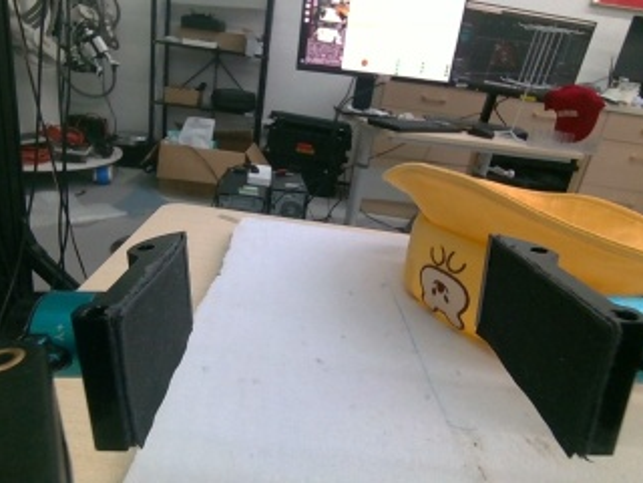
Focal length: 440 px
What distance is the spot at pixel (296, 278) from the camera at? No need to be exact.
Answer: About 1 foot
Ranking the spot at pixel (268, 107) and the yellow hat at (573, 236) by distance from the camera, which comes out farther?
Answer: The spot at pixel (268, 107)
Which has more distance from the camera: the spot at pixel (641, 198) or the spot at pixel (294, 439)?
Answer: The spot at pixel (641, 198)
